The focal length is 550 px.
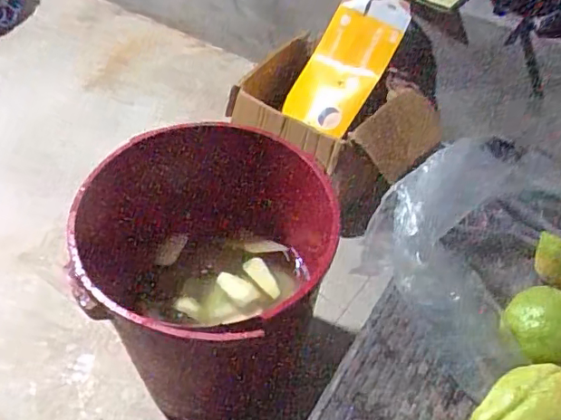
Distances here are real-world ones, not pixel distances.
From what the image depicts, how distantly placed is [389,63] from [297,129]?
0.376 m

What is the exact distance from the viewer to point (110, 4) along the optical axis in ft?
7.452

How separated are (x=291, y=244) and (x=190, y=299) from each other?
9.47 inches

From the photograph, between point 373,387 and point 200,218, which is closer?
point 373,387

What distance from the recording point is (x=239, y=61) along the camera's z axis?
78.57 inches

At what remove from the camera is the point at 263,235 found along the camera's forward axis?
1190mm

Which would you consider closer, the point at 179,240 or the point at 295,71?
the point at 179,240

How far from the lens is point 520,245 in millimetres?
658

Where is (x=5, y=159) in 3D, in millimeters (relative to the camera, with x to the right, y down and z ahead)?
(-944, -173, 1858)

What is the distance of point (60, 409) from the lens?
123.0 centimetres

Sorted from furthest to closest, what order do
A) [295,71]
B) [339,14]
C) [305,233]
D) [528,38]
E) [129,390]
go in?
[295,71] → [339,14] → [528,38] → [129,390] → [305,233]

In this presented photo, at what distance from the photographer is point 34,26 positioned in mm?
2103

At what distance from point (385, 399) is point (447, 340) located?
0.289 feet

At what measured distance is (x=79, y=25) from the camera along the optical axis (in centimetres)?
216.4

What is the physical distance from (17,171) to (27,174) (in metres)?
0.049

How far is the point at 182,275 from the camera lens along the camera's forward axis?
1.210m

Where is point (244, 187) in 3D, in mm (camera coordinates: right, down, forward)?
(-75, -46, 1142)

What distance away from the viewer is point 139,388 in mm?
1271

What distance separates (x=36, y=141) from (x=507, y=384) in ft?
6.241

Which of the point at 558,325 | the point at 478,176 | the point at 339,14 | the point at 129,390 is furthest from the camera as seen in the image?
the point at 339,14

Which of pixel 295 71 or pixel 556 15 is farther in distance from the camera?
pixel 295 71

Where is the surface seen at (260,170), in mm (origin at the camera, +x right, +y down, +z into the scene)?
(-40, -79, 1102)

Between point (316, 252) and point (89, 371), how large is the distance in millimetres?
626
